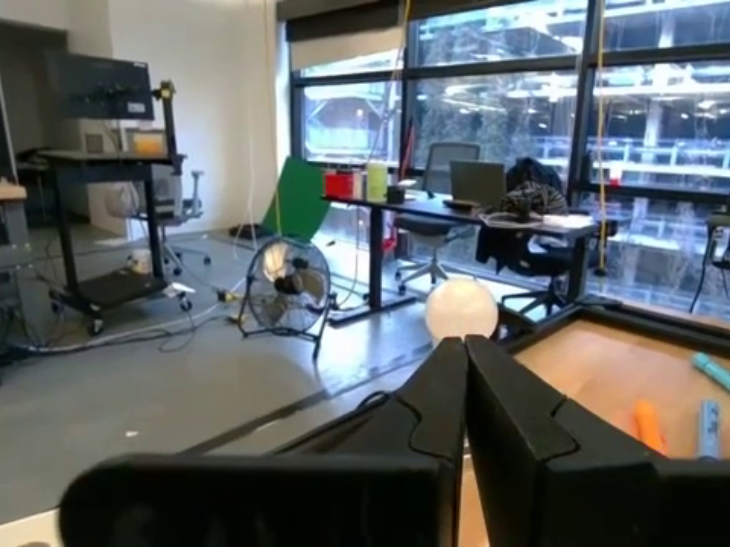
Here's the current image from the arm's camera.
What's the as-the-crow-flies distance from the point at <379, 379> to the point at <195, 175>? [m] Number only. 2.62
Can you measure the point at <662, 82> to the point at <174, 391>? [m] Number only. 3.32
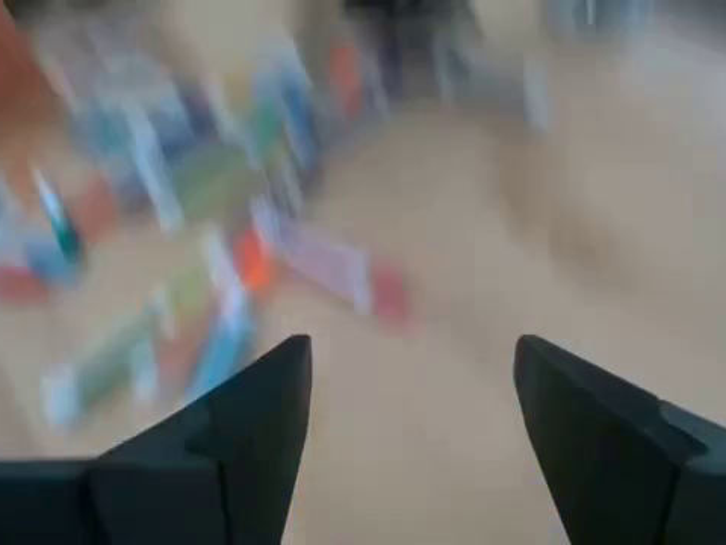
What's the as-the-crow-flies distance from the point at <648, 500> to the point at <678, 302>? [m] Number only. 0.29
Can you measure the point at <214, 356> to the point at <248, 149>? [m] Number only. 0.17
